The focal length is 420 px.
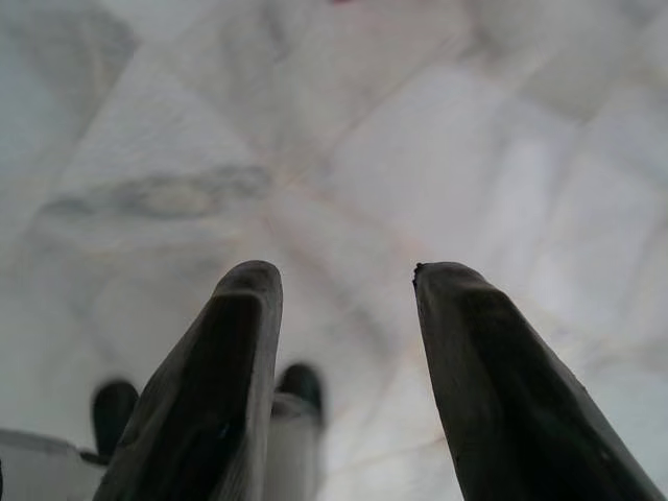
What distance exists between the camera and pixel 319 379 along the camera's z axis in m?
0.631

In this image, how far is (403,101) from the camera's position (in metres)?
0.674

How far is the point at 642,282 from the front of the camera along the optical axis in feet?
2.058

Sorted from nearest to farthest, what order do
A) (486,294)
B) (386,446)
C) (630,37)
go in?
(486,294) < (386,446) < (630,37)

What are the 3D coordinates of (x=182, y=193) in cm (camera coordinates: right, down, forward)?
(-24.5, -8.2, 67.8)

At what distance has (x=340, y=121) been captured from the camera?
672mm

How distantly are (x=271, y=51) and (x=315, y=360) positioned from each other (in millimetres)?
501

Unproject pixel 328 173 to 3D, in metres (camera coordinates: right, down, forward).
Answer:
(-0.010, -0.111, 0.664)

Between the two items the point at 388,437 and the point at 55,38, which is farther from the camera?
the point at 55,38

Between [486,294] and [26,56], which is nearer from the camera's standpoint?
[486,294]

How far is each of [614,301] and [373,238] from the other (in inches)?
14.52

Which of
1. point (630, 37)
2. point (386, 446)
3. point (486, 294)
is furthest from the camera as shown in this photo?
point (630, 37)

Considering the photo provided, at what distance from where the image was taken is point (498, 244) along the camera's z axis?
2.102ft

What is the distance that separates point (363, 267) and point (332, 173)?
0.155 m

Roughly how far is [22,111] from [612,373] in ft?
3.689

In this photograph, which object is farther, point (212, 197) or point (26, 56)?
point (26, 56)

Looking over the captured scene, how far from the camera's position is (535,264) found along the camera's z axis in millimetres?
636

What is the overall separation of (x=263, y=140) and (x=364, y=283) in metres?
0.278

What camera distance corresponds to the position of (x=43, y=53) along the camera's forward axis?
83.6 centimetres

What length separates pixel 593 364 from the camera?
611 mm

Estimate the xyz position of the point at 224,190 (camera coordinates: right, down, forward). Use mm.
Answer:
(-175, -86, 672)

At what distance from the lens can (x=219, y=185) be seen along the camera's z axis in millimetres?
674

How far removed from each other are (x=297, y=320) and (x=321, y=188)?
208mm
